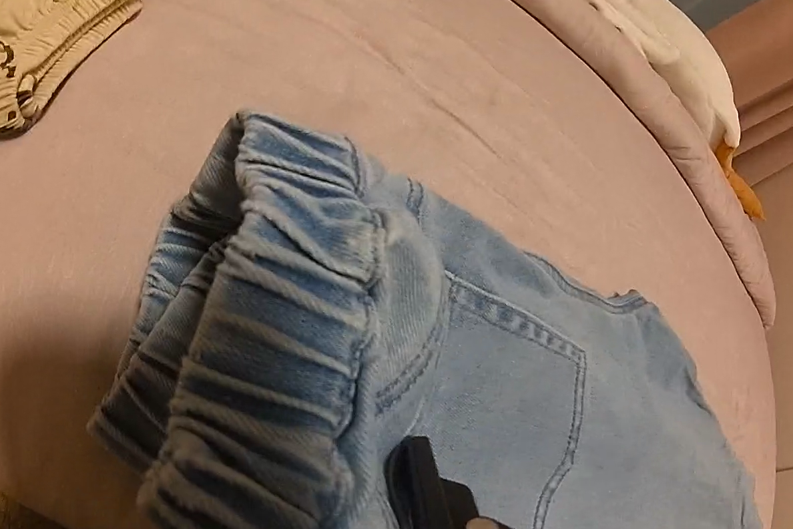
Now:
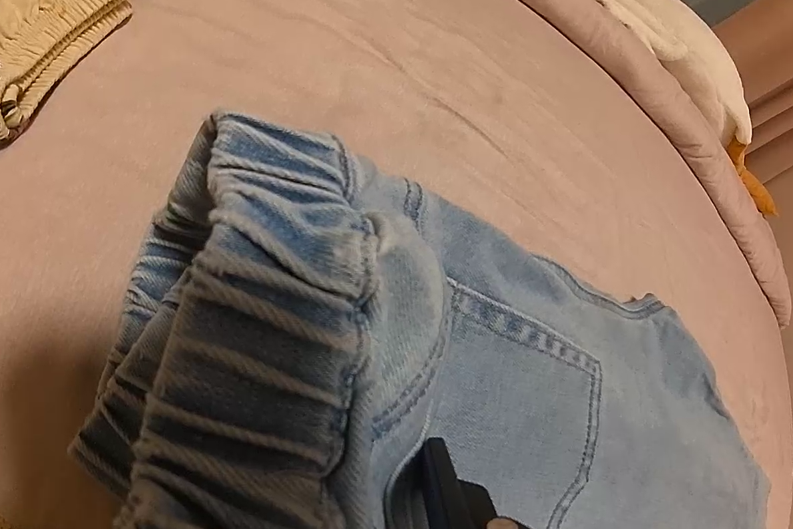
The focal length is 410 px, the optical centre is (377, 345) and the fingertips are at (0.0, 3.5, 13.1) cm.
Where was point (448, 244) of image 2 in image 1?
[447, 240]
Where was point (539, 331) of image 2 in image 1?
[529, 321]
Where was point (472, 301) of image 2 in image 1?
[468, 293]
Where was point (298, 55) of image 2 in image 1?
[305, 54]
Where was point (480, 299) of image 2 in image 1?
[475, 291]
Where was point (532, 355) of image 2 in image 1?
[523, 343]
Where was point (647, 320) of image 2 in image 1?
[631, 315]
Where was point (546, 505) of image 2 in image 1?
[536, 486]
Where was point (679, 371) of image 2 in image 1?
[662, 364]
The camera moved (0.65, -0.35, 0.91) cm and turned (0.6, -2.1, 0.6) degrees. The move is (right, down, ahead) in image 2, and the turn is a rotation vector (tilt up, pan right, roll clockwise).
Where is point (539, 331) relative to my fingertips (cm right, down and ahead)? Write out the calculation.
Same point in image 1: (529, 321)
Lens distortion: small
Corrected for the turn = (529, 321) rotated by (-0.6, 2.1, -0.6) degrees = (546, 323)
Disparity in y = 323 - 331 = -8 px, too small to triangulate
Depth ≈ 17.3 cm
Right of the camera ≈ 7.2 cm
Down from the camera ≈ -0.6 cm
Offset = (right, down, depth) - fingertips = (7.2, -0.6, 17.3) - (0.0, 3.5, 13.1) = (7.2, -4.1, 4.2) cm
Between the fingers? no
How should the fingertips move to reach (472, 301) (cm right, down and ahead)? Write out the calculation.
Same point in image 1: (468, 293)
Lens distortion: small
Corrected for the turn = (468, 293) rotated by (-0.6, 2.1, -0.6) degrees = (483, 296)
Disparity in x = 483 - 472 = 11 px
Pixels from centre = 483 - 377 = 106 px
Depth = (focal length · move right - pixels from centre · move ahead) / disparity = (410 · 0.65 - 106 · 0.91) / 11 = (266.5 - 96.46) / 11 = 170.04 / 11 = 15.5 cm
Right of the camera = (x - centre x) · depth / focal length = (472 - 377) · 15.5 / 410 = 3.6 cm
Down from the camera = (y - centre y) · depth / focal length = (301 - 345) · 15.5 / 410 = -1.7 cm
Offset = (right, down, depth) - fingertips = (3.6, -1.7, 15.5) - (0.0, 3.5, 13.1) = (3.6, -5.2, 2.4) cm
Between the fingers? no
